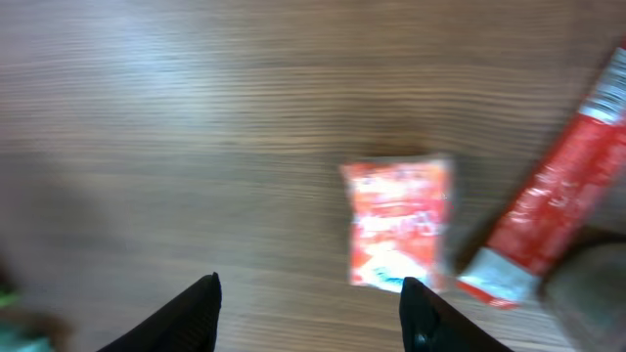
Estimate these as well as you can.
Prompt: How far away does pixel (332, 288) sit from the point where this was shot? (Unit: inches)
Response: 8 inches

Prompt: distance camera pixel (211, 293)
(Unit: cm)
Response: 9 centimetres

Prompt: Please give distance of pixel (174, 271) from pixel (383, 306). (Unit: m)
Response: 0.16 metres

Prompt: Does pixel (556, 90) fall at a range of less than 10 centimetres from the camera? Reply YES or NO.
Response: NO

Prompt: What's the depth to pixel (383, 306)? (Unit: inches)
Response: 8 inches

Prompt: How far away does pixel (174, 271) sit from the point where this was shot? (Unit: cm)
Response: 24 centimetres

